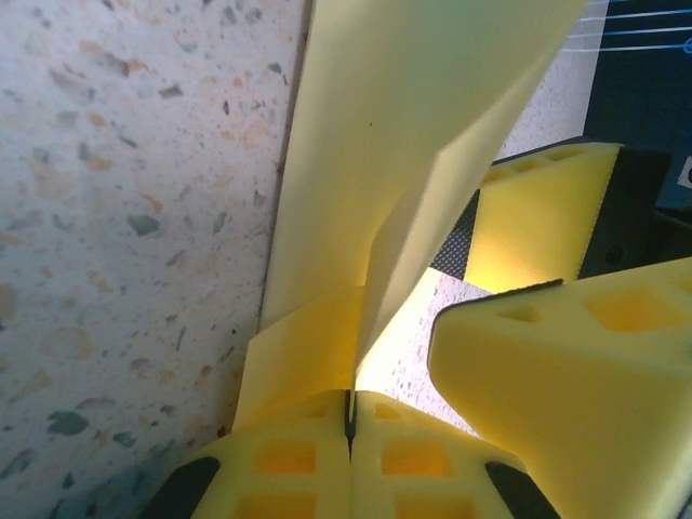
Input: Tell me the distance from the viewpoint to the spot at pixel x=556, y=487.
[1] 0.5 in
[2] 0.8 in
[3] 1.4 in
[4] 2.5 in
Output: 4
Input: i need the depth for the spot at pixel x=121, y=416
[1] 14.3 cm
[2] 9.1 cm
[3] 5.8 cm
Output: 3
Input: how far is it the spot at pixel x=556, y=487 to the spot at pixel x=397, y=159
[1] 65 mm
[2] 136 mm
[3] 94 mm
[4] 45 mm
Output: 1
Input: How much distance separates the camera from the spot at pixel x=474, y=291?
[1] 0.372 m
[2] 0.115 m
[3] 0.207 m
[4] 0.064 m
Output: 3
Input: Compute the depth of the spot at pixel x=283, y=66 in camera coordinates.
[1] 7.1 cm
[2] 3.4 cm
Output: 1
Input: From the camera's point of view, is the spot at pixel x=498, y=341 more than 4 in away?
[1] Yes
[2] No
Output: 2
